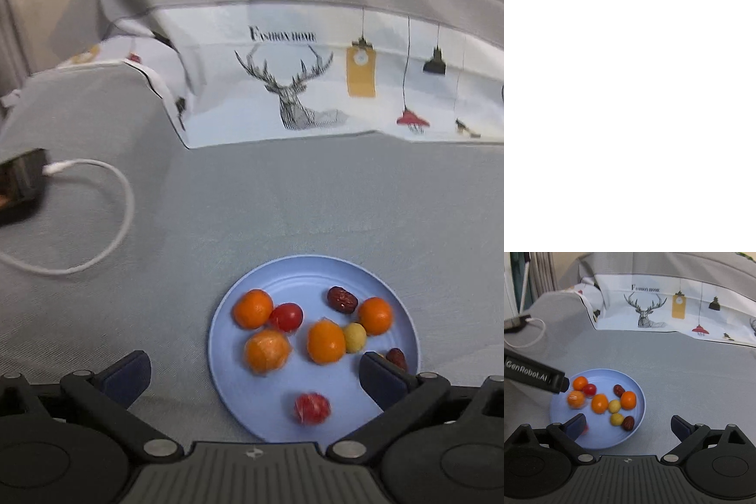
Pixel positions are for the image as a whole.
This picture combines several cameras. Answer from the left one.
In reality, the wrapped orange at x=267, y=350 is 4.1 centimeters wide.
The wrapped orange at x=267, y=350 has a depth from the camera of 26.3 centimeters.
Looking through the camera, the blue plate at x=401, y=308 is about 29.8 centimeters away.
